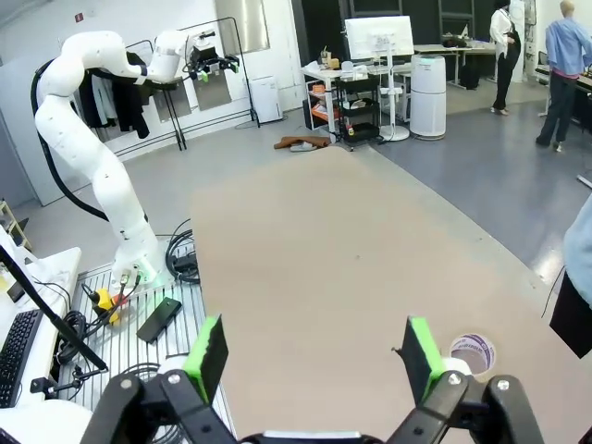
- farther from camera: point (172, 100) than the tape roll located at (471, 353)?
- Yes.
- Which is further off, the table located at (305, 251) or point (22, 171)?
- Point (22, 171).
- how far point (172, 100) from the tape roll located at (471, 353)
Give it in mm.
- 4274 mm.
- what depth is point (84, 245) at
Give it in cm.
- 254.8 cm.
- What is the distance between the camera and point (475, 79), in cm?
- 467.0 cm.
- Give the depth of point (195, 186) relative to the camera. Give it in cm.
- 303.2 cm.
